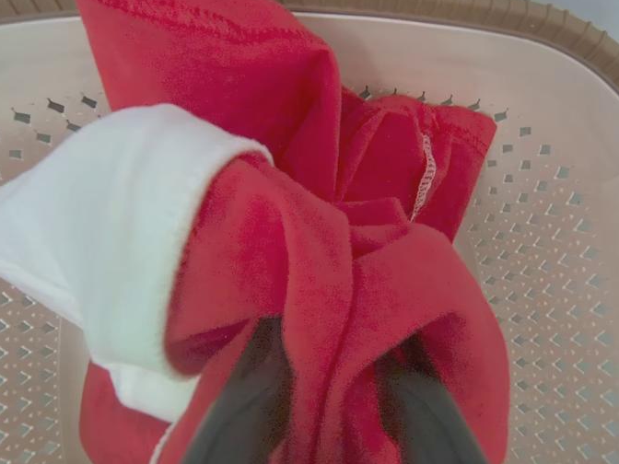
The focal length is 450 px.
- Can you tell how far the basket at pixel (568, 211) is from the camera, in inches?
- ~7.1 in.
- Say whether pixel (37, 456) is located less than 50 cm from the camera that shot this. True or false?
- True.
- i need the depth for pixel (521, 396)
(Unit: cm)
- ~21.1 cm.
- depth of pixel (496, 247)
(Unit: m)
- ~0.223 m.
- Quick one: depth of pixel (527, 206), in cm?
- ~19.8 cm.
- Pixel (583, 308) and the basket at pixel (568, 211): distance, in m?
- ~0.041 m.
